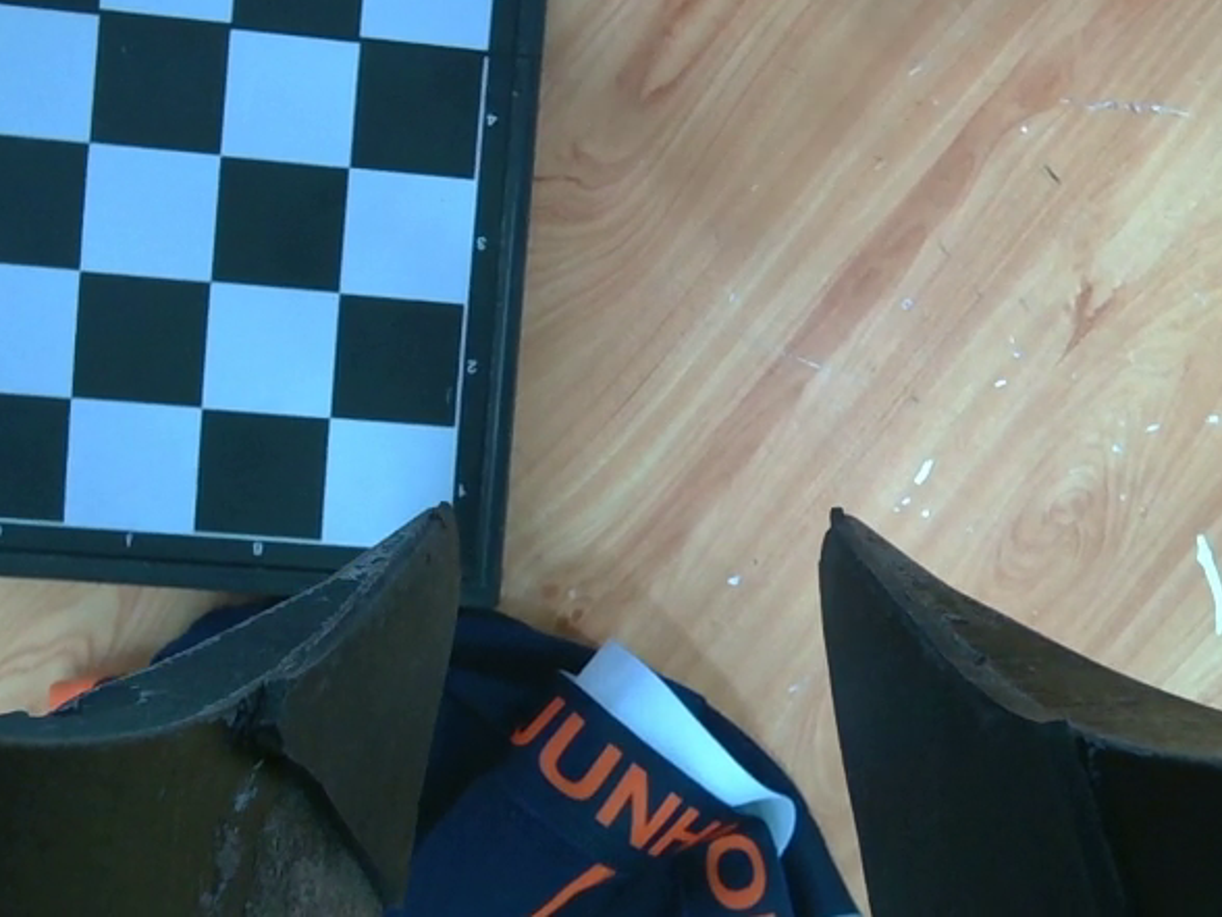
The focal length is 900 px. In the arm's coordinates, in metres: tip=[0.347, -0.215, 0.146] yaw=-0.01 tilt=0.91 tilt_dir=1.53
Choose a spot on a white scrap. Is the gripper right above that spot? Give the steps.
White scrap: at (1204, 547)
Spot straight below the gripper: (625, 491)
Gap right in the image ≈ 0.194 m
Gap up in the image ≈ -0.017 m
Image right, in the arm's axes = (cos(yaw), sin(yaw)) = (cos(-0.01), sin(-0.01)) = (1.000, -0.010)
Image up, in the arm's axes = (-sin(yaw), cos(yaw)) = (0.010, 1.000)
Move = gap right × image right + gap up × image up = 0.194 × (1.000, -0.010) + (-0.017) × (0.010, 1.000) = (0.194, -0.019) m
Target = tip + move = (0.347, -0.215) + (0.194, -0.019) = (0.541, -0.234) m
Distance to move = √(0.194² + (-0.019)²) = 0.195 m
Lined up (within 0.02 m)? 0.195 ≥ 0.02, so no
